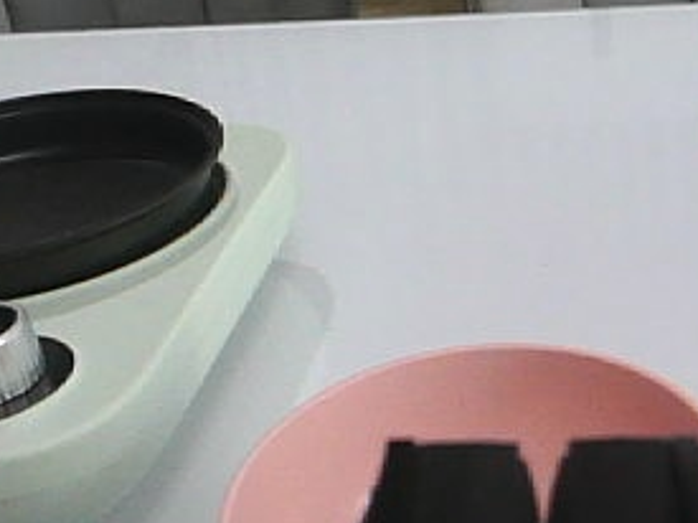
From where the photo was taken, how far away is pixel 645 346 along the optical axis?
0.49m

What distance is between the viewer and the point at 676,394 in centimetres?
35.5

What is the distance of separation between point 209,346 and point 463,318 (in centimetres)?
12.1

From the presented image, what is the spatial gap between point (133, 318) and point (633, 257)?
0.767 feet

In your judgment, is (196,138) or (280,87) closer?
(196,138)

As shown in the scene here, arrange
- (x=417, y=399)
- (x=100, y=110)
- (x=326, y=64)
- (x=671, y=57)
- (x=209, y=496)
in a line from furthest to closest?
(x=326, y=64)
(x=671, y=57)
(x=100, y=110)
(x=209, y=496)
(x=417, y=399)

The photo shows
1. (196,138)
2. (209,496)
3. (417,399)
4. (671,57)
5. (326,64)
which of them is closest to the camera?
(417,399)

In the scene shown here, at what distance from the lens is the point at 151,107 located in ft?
1.92

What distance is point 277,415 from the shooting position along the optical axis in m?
0.48

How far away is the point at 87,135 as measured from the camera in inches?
23.39

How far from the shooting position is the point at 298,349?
20.69 inches

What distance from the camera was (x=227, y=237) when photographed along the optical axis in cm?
49.0

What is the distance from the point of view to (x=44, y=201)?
55.2cm

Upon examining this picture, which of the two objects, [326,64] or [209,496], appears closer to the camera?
[209,496]

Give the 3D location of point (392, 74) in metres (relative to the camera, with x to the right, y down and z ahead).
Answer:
(0.028, -0.123, 0.820)

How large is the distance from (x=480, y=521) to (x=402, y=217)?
1.729ft

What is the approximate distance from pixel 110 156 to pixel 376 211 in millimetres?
131

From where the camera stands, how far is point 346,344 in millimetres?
525

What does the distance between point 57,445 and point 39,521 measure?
1.06 inches

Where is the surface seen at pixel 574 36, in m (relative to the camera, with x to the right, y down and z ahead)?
(0.155, -0.156, 0.848)

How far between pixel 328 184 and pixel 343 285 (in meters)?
0.12

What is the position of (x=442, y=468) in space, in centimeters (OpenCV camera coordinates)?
(0.8, 1.8, 11.0)

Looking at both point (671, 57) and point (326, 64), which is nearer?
point (671, 57)
